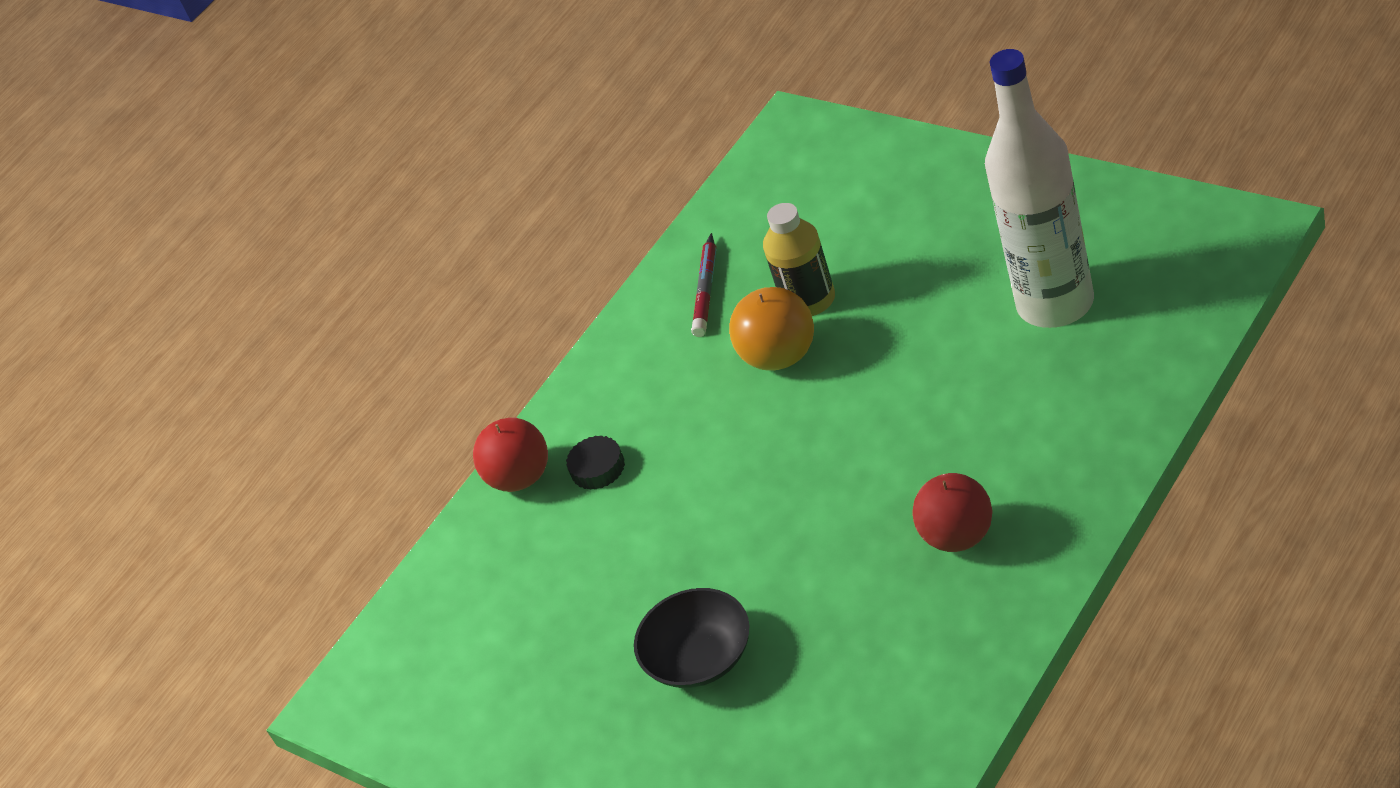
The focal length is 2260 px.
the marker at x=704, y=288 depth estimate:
8 feet
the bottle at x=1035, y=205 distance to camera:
7 feet
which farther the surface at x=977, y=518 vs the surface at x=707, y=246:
the surface at x=707, y=246
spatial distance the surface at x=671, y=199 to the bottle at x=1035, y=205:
5 feet
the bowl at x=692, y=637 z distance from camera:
7 feet
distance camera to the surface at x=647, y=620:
7 feet
